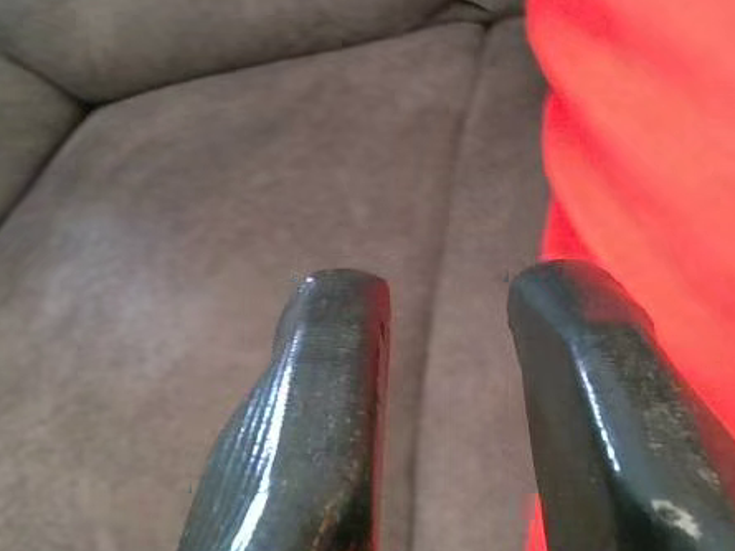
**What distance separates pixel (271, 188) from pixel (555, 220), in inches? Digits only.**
10

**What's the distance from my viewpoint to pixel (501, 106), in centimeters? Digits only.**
50

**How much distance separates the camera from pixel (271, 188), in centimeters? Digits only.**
52

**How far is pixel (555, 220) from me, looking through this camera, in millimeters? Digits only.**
324

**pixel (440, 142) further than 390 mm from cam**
yes

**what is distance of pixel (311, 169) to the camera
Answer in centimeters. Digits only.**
52

